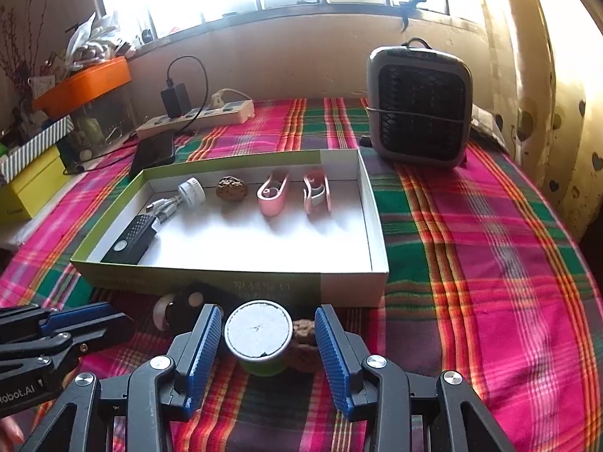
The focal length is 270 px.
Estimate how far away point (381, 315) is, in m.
0.15
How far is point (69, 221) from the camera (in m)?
0.32
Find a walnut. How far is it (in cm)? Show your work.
Position in the image: (232, 189)
Edges: (218, 183), (245, 196)
Apparent span = sqrt((245 - 218)^2 + (196 - 183)^2) = 30 px
Real span ≈ 2.9 cm
Depth = focal length * real span / apparent span = 270 * 2.9 / 30 = 26.1 cm
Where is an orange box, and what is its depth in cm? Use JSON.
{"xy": [98, 80], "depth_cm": 42.6}
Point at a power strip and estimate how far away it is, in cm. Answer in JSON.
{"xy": [237, 111], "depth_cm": 42.3}
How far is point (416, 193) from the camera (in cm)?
22.4
